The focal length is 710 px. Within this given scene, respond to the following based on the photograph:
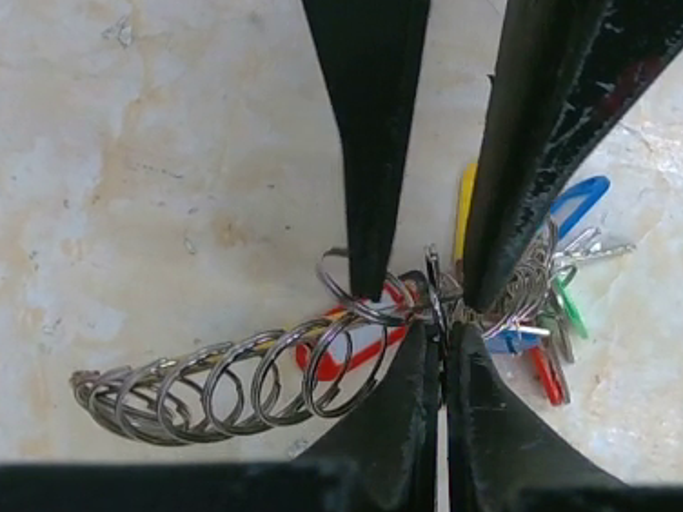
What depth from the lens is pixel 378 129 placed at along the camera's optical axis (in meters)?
0.101

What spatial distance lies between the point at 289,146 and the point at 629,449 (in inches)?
6.55

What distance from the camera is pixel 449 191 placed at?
261mm

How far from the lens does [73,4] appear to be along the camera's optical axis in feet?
0.942

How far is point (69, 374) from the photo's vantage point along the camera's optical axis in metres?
0.271

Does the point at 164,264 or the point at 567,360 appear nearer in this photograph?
the point at 567,360

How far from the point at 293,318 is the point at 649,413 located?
0.133m

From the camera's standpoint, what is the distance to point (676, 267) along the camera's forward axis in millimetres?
247

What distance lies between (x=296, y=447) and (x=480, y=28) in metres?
0.170

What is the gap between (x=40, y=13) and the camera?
288mm

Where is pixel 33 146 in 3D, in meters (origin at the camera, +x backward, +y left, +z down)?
(-0.283, 0.114, -0.041)

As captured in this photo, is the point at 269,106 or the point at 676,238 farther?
the point at 269,106

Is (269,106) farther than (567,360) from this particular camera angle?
Yes

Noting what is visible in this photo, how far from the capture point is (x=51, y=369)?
0.894 feet

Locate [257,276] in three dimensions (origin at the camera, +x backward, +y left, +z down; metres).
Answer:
(-0.266, 0.030, 0.008)

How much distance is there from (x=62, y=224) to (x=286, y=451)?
0.118 metres

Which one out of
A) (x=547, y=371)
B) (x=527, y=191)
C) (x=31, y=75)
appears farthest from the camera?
(x=31, y=75)

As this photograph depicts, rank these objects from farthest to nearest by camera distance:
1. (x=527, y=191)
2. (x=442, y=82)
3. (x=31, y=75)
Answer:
(x=31, y=75), (x=442, y=82), (x=527, y=191)

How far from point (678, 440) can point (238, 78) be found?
21.0 cm

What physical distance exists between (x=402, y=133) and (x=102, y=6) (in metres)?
0.223

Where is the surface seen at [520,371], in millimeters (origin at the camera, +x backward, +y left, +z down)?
(-250, -64, 42)

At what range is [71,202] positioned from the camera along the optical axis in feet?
0.914

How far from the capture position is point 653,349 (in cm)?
24.5
